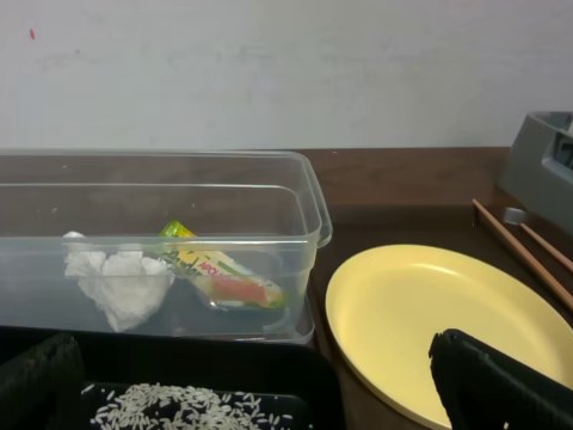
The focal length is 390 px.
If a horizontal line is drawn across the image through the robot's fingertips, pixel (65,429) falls below it.
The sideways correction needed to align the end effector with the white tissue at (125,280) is 3.3 inches to the left.
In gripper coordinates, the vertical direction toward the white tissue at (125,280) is down.
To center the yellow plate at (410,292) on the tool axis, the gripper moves 5.5 inches to the right and 5.5 inches down.
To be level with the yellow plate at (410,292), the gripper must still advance 8.2 inches.
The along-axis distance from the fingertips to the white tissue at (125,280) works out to 5.6 inches.
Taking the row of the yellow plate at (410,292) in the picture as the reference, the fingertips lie below it.
